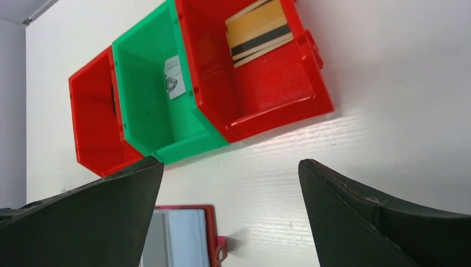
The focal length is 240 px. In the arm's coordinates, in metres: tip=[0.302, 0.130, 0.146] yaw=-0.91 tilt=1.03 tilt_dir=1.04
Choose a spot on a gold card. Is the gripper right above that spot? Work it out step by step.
Gold card: pixel (259, 31)
Spot straight below the gripper: (297, 154)
Error right in the image ~ -0.045 m
Error up in the image ~ 0.149 m
Image right, in the arm's axes = (cos(yaw), sin(yaw)) = (cos(-0.91), sin(-0.91)) = (0.614, -0.790)
Image up, in the arm's axes = (-sin(yaw), cos(yaw)) = (0.790, 0.614)
Move = error right * image right + error up * image up = -0.045 * (0.614, -0.790) + 0.149 * (0.790, 0.614) = (0.090, 0.127) m
New position = tip + move = (0.302, 0.130) + (0.090, 0.127) = (0.392, 0.257) m
Distance to move = sqrt(0.090**2 + 0.127**2) = 0.156 m
Lined up (within 0.02 m)? 0.156 >= 0.02, so no
